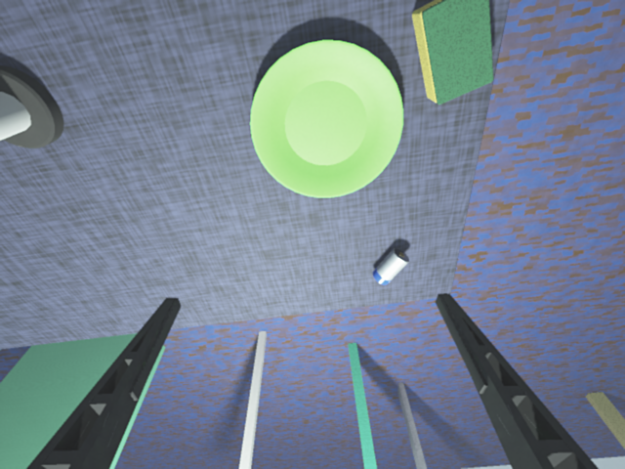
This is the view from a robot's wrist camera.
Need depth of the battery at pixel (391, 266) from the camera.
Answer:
About 48.4 centimetres
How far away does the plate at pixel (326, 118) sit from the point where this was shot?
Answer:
About 36.4 centimetres
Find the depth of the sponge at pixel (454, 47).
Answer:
About 29.3 centimetres
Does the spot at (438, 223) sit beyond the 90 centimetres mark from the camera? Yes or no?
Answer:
No
